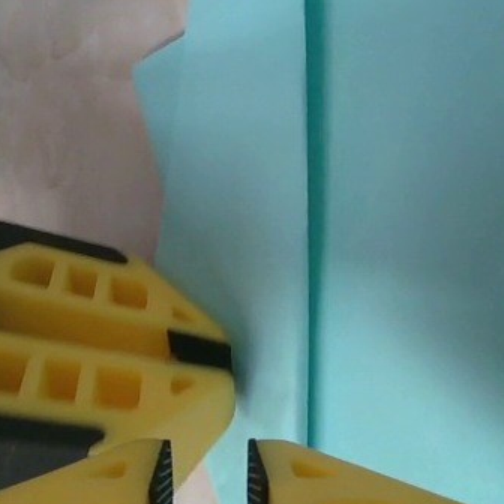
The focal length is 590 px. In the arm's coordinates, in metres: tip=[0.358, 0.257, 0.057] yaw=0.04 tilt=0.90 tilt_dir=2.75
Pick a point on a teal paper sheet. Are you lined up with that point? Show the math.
Teal paper sheet: pixel (458, 377)
Going straight down, the gripper lands at: (369, 398)
Offset right in the image ~ 0.018 m
Offset up in the image ~ 0.009 m
Image right, in the arm's axes = (cos(yaw), sin(yaw)) = (cos(0.04), sin(0.04)) = (0.999, 0.040)
Image up, in the arm's axes = (-sin(yaw), cos(yaw)) = (-0.040, 0.999)
Move = offset right * image right + offset up * image up = 0.018 * (0.999, 0.040) + 0.009 * (-0.040, 0.999) = (0.018, 0.010) m
Goal = tip + move = (0.358, 0.257) + (0.018, 0.010) = (0.376, 0.267) m
Distance to move = sqrt(0.018**2 + 0.010**2) = 0.021 m
Lined up (within 0.02 m)? 0.021 >= 0.02, so no
